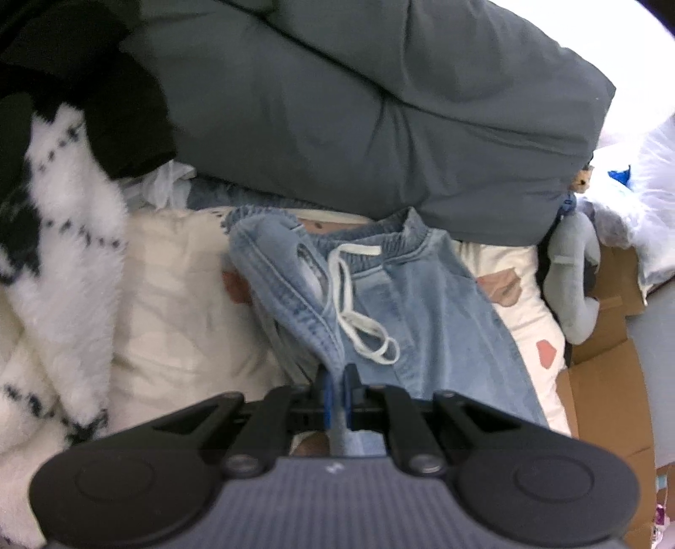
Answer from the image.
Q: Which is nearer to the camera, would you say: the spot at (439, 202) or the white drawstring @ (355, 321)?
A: the white drawstring @ (355, 321)
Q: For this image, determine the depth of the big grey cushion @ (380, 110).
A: ~0.316 metres
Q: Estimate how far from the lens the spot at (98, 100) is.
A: ~0.170 metres
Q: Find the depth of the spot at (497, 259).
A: ~0.475 metres
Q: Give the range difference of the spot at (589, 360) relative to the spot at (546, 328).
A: ~0.095 metres
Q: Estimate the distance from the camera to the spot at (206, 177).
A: ~0.340 metres
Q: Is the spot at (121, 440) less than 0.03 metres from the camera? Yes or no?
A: no
